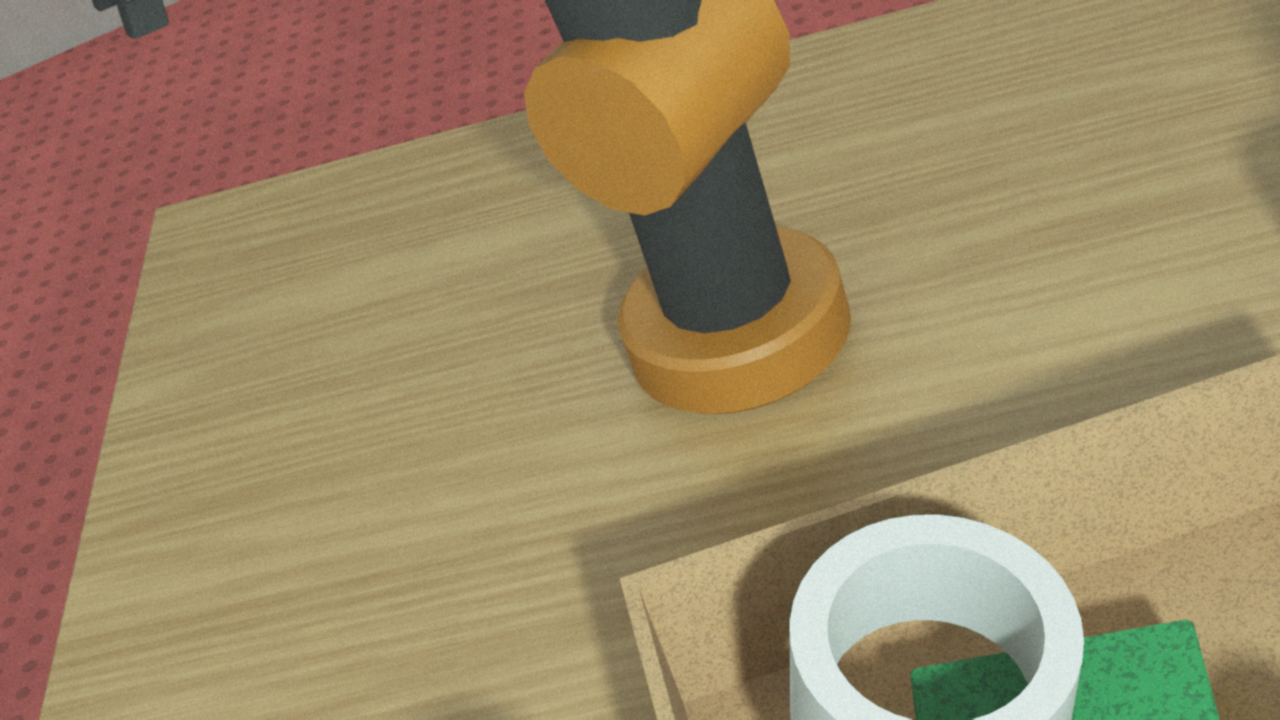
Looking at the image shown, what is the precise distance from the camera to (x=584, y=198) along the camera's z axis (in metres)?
1.229

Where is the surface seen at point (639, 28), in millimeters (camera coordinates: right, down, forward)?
(0, -144, 942)

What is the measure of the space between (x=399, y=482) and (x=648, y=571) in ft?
0.808

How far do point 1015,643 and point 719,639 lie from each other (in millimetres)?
138

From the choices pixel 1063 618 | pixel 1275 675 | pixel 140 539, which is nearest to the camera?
pixel 1063 618

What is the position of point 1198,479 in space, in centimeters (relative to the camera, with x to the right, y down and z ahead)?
(22.8, 4.9, 88.5)

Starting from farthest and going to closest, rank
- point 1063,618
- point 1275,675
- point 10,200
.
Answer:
1. point 10,200
2. point 1275,675
3. point 1063,618

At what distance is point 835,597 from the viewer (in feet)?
2.539

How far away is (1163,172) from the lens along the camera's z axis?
1101mm

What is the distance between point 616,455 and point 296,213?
34.9 cm

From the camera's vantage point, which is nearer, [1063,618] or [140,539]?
[1063,618]

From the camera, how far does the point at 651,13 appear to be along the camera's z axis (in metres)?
0.941

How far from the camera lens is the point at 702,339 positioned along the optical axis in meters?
1.041

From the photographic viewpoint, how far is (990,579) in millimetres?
788

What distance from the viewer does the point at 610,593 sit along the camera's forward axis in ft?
3.196

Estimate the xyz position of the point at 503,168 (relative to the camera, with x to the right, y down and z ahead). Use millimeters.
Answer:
(-81, -113, 1278)

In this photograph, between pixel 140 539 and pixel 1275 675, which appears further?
pixel 140 539

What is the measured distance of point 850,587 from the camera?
0.784m

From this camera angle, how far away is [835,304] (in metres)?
1.046

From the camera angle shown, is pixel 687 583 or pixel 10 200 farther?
pixel 10 200

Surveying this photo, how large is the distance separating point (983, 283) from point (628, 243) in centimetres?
21.0

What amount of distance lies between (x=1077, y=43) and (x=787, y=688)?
1.587 feet

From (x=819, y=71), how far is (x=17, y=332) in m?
1.854
